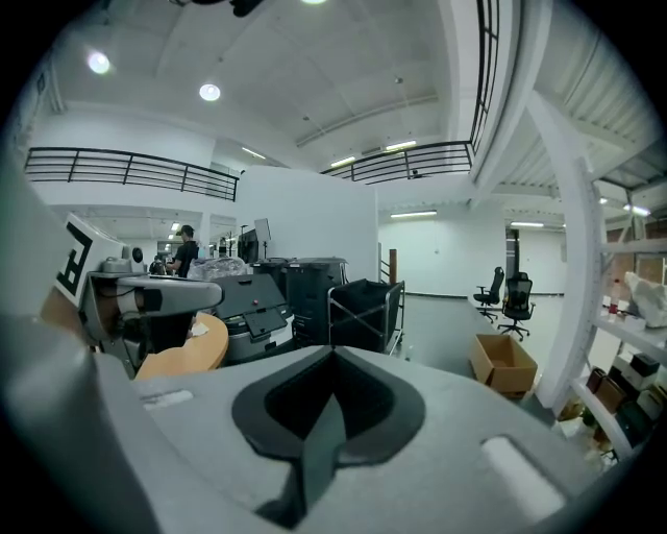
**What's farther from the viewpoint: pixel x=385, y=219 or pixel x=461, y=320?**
pixel x=385, y=219

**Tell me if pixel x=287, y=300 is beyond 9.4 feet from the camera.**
No.

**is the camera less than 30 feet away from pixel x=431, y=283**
Yes.

